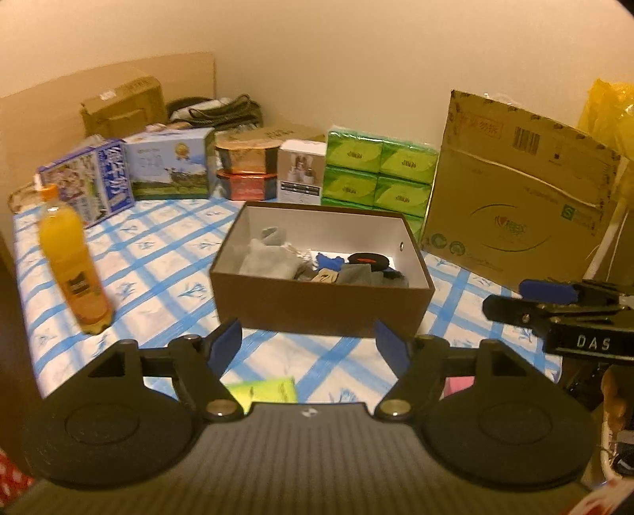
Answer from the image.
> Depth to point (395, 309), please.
about 43.6 centimetres
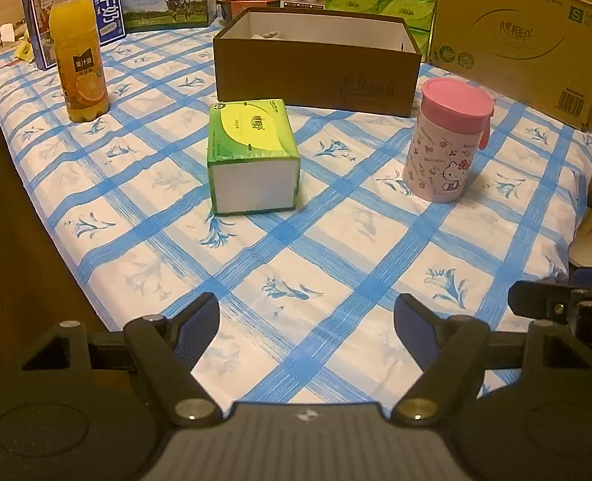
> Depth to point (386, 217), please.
about 44.5 centimetres
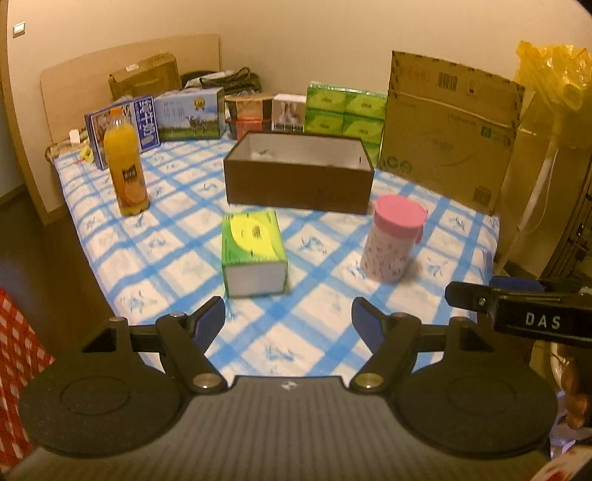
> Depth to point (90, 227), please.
about 58.1 centimetres
